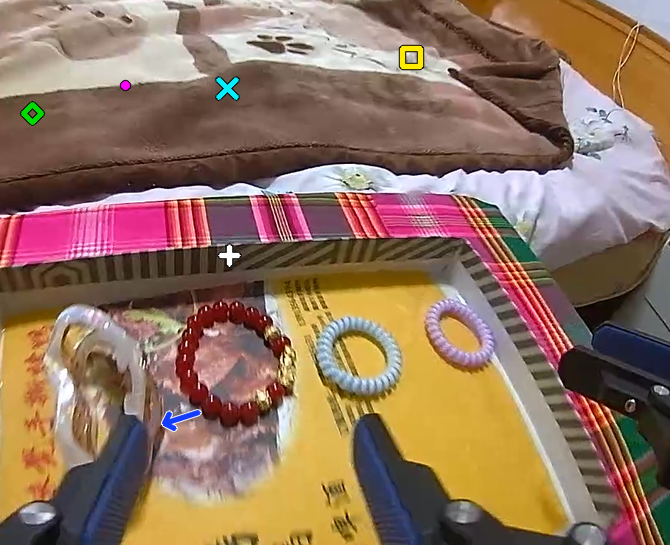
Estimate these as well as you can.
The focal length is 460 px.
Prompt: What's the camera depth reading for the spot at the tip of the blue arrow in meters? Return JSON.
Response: {"answer_m": 0.205}

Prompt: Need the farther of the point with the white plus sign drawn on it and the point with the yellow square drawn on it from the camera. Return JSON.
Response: {"answer": "point with the yellow square drawn on it"}

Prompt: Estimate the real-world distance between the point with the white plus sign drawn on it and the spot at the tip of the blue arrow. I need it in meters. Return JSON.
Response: {"answer_m": 0.108}

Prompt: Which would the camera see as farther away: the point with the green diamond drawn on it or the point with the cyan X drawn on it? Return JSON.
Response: {"answer": "point with the cyan X drawn on it"}

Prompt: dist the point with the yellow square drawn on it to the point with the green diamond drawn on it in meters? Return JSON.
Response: {"answer_m": 0.875}

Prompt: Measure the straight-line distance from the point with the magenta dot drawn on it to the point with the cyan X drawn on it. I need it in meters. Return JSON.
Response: {"answer_m": 0.147}

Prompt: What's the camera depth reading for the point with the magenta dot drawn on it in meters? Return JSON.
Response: {"answer_m": 0.554}

